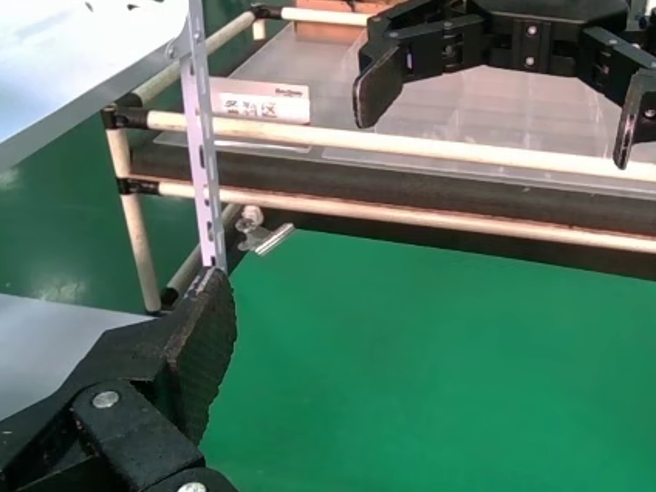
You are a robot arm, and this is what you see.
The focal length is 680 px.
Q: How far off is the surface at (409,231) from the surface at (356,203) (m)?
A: Around 0.094 m.
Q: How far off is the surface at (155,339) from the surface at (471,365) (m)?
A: Around 0.560 m.
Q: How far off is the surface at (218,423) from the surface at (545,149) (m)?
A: Around 0.698 m.
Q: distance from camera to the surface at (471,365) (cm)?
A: Around 65.2 cm.
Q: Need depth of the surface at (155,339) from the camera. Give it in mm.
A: It's 129 mm away.
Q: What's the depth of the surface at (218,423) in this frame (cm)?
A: It's roughly 60.7 cm from the lens.
